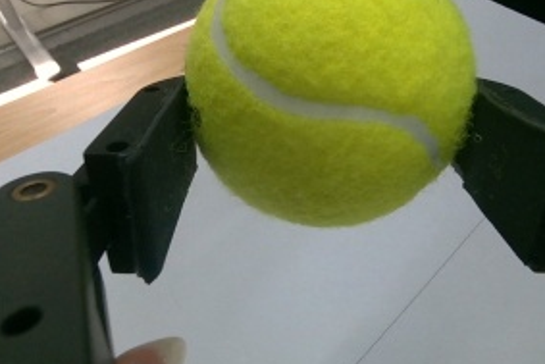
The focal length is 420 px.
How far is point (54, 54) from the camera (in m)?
1.53
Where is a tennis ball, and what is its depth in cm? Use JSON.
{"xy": [330, 83], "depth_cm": 6.5}
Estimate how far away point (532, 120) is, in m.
0.08
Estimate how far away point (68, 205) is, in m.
0.07
